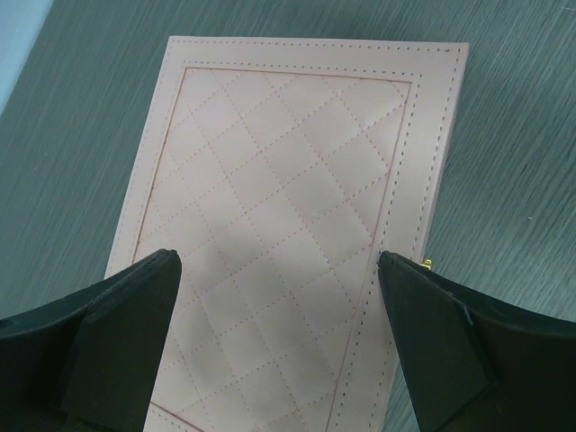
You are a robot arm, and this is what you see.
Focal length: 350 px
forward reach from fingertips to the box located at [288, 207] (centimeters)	3.0
